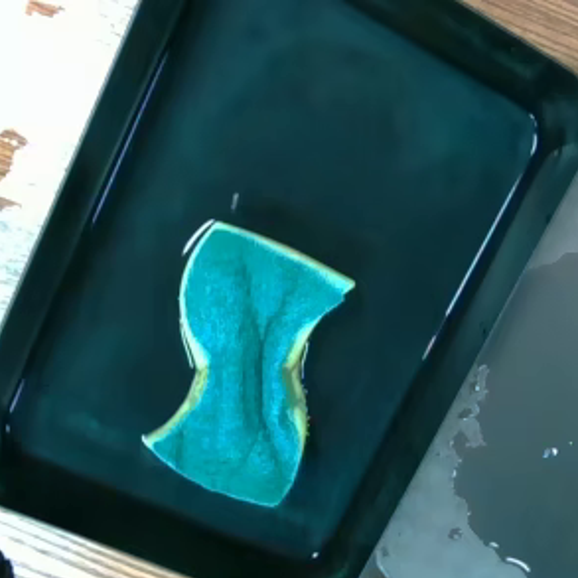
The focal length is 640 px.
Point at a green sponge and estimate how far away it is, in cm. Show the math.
Position in the image: (261, 292)
Endpoints: (204, 486), (277, 243)
Size in pixels = sqrt((277 - 204)^2 + (486 - 243)^2) = 254 px
Actual size ≈ 11.5 cm
Depth = focal length * actual size / size in pixels = 640 * 11.5 / 254 = 29.0 cm
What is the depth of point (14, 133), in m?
0.275
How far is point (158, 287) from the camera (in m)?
0.296
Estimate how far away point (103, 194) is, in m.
0.283
